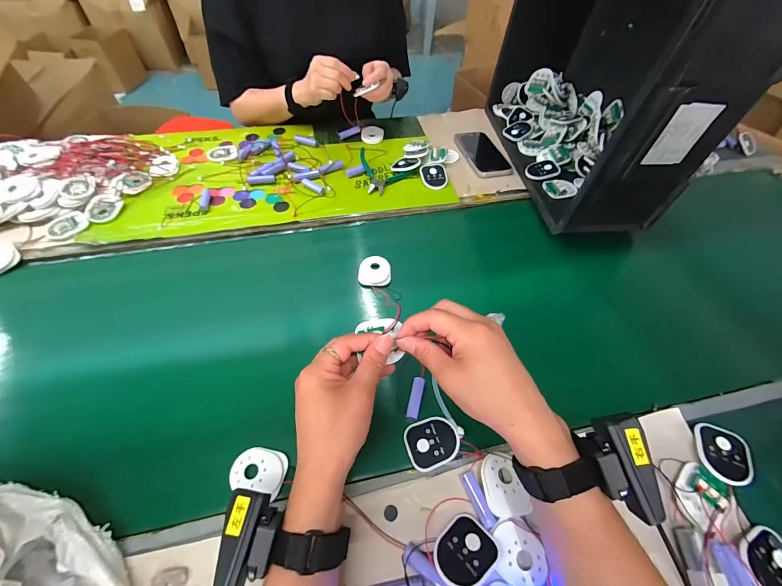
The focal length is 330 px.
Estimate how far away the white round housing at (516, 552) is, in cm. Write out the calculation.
Edges: (520, 519), (520, 585)
True size ≈ 6.0 cm
Size in the image = 585 − 519 = 66 px
Distance from the camera = focal length × true size / size in the image = 330 × 6.0 / 66 = 30.0 cm
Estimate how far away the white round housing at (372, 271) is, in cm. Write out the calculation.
Edges: (357, 272), (391, 272)
True size ≈ 5.2 cm
Size in the image = 391 − 357 = 34 px
Distance from the camera = focal length × true size / size in the image = 330 × 5.2 / 34 = 50.5 cm
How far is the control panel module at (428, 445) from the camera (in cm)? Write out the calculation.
Edges: (407, 453), (458, 432)
True size ≈ 6.0 cm
Size in the image = √((458 − 407)² + (453 − 432)²) = 55 px
Distance from the camera = focal length × true size / size in the image = 330 × 6.0 / 55 = 36.0 cm
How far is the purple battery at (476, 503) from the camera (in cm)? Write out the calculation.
Edges: (464, 472), (492, 528)
True size ≈ 6.2 cm
Size in the image = √((492 − 464)² + (528 − 472)²) = 63 px
Distance from the camera = focal length × true size / size in the image = 330 × 6.2 / 63 = 32.5 cm
